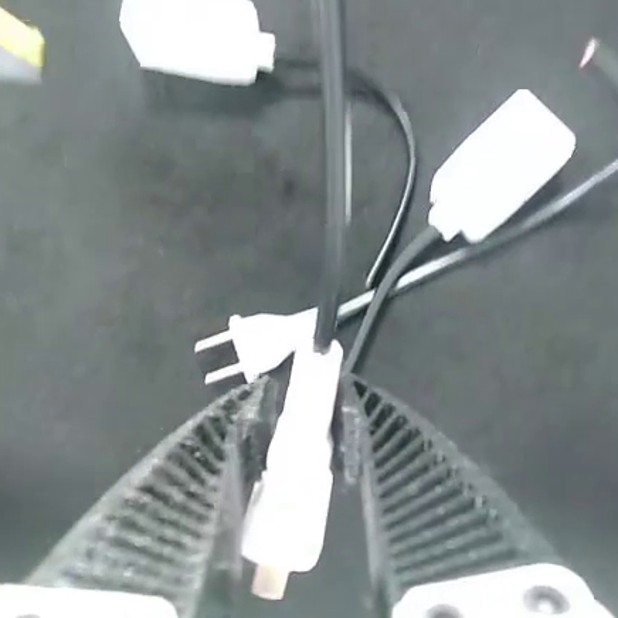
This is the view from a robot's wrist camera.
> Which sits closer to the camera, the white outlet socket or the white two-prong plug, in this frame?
the white two-prong plug
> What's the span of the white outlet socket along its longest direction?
2.4 in
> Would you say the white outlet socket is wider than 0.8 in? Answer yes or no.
yes
